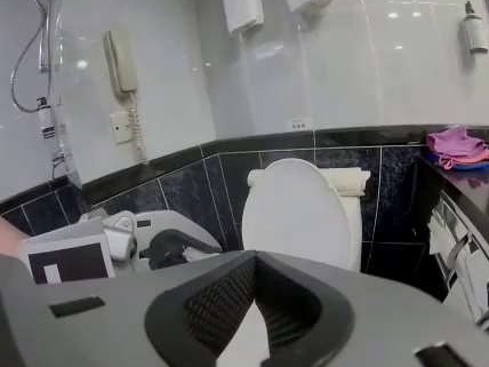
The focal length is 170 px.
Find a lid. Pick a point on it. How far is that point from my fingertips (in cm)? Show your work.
Where the fingertips would meet: pixel (246, 246), depth ~ 10.7 cm
Lid: pixel (295, 214), depth ~ 48.5 cm
Forward = object depth - fingertip depth = 48.5 - 10.7 = 37.8 cm
Right of the fingertips ~ 11.7 cm
Down from the fingertips ~ 9.1 cm
Distance = sqrt(forward**2 + right**2 + down**2) = sqrt(37.8**2 + 11.7**2 + 9.1**2) = 40.6 cm
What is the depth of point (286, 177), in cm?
48.8
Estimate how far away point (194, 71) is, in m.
0.678
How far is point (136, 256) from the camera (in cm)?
13.1
